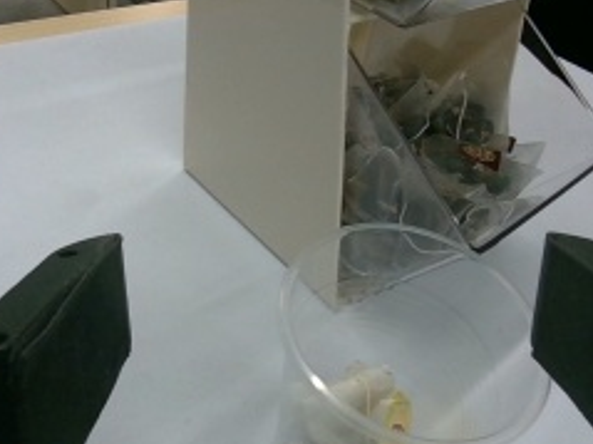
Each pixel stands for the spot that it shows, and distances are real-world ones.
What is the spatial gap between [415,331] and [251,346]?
0.082m

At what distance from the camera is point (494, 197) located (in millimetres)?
224

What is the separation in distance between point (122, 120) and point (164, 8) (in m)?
0.216

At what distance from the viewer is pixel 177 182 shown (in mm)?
306

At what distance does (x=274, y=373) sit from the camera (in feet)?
0.743

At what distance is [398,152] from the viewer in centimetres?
20.0

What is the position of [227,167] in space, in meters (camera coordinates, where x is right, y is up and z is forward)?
(-0.036, 0.028, 0.278)

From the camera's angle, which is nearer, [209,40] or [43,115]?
[209,40]

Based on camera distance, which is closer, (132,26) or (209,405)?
(209,405)

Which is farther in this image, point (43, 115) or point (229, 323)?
point (43, 115)

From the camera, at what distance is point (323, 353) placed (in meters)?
0.190

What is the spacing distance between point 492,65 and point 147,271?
0.208 meters

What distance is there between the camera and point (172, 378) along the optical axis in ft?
0.713

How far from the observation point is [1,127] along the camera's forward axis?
316 millimetres

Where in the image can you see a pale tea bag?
[373,403]

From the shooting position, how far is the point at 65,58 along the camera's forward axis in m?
0.387

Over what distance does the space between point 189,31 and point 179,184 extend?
3.38 inches

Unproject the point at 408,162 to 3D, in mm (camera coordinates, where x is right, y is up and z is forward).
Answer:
(40, 22, 196)
